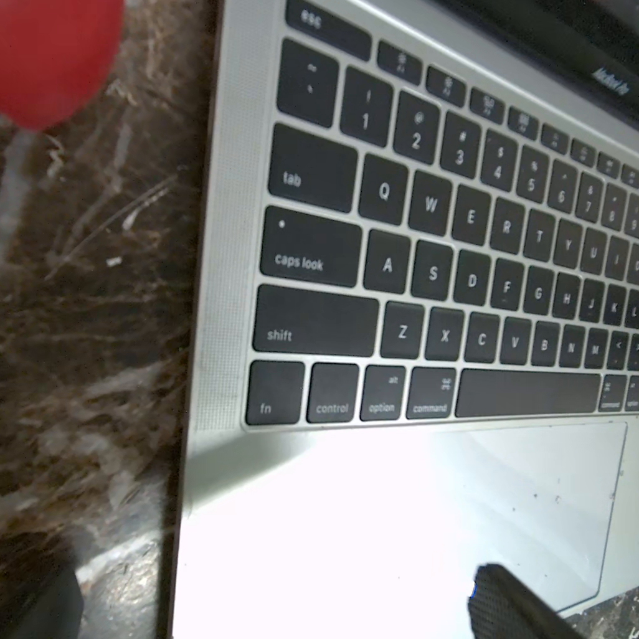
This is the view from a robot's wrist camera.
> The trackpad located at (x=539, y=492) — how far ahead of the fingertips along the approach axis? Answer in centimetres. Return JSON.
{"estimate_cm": 7.1}
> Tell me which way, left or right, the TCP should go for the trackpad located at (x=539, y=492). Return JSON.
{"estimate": "right"}
